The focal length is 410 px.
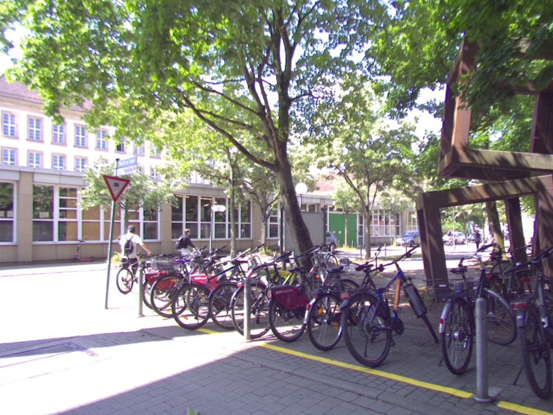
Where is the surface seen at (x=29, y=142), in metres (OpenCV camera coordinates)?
(-32.18, -8.25, 58.40)

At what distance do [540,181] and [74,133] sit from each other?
65.2 meters

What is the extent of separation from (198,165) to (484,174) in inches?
397

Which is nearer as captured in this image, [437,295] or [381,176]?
[437,295]

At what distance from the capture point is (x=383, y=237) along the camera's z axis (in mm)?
45898

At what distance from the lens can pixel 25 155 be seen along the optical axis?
190 ft

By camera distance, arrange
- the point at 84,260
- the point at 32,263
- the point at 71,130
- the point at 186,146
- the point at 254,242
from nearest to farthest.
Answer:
the point at 186,146 < the point at 32,263 < the point at 84,260 < the point at 254,242 < the point at 71,130

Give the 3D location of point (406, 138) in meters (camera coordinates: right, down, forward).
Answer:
(7.53, -3.84, 23.30)

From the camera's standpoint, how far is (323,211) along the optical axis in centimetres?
1413

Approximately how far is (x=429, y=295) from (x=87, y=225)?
70.1ft

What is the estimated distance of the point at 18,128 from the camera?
5765cm

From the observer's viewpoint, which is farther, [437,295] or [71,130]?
[71,130]

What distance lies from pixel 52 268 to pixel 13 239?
8.10 ft

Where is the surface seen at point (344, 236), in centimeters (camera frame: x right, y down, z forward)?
(595, 248, 3545)

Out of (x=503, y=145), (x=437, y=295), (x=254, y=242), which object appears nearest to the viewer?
(x=437, y=295)

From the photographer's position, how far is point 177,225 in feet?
93.6

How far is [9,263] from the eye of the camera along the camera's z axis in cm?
2203

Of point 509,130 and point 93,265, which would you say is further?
point 93,265

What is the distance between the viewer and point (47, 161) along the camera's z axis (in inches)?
2350

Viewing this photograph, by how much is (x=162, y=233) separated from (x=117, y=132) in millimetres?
16367

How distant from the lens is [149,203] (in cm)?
2253

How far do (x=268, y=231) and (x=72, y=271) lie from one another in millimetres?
16076

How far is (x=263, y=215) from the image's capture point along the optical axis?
28.9m
